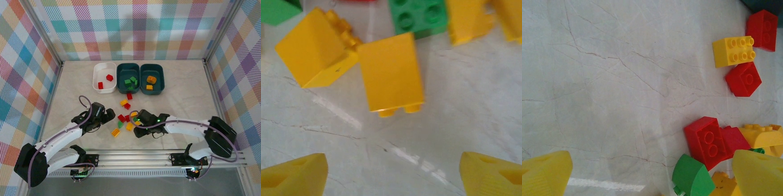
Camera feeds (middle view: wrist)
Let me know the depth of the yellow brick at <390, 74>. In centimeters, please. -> about 9.5 cm
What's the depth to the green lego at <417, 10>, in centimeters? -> about 10.0 cm
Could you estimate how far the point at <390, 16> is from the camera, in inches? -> about 4.8 in
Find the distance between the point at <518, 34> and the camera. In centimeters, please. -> about 9.8 cm
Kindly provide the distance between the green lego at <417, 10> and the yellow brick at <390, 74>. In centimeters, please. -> about 4.1 cm
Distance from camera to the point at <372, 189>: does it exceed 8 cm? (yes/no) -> yes
